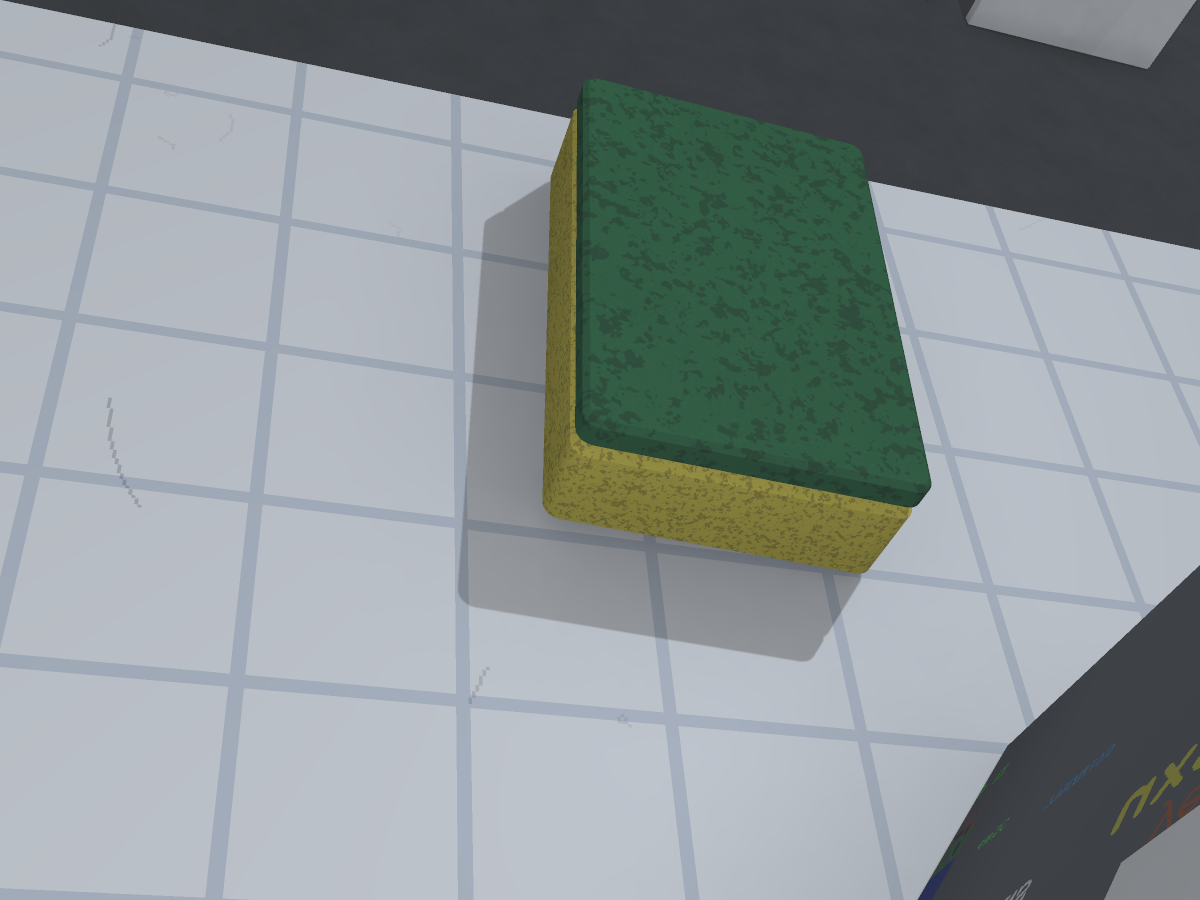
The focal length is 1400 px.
Is the sponge at column 723, row 337 nearer to the camera than point column 642, row 35, or the other way round? Tell me briefly.
=> Going with the sponge at column 723, row 337.
How much larger is the depth of point column 785, row 394 than that of point column 967, row 884, in inches? Tell me briefly.
=> Close to 1.9 inches.
At what distance from the camera does point column 531, row 376 appear, in inches? Tell me briefly.
=> Looks like 10.0 inches.
For this image, determine the depth of point column 759, row 249. [inches] Answer in a sentence.
=> It's about 10.0 inches away.
Could you estimate how far point column 659, row 520 is from the camera, in inches? Answer in a sentence.
=> The camera is 9.1 inches from point column 659, row 520.
Estimate the distance from the camera to point column 574, row 144. [inches] Answer in a sentence.
=> It's 10.6 inches away.
Can you measure point column 785, row 394 to the sponge at column 723, row 337, in inches? Answer in a sentence.
=> I'd say 0.6 inches.
distance point column 967, row 884 and point column 642, row 35
[inches] Answer in a sentence.
=> It's about 56.7 inches.
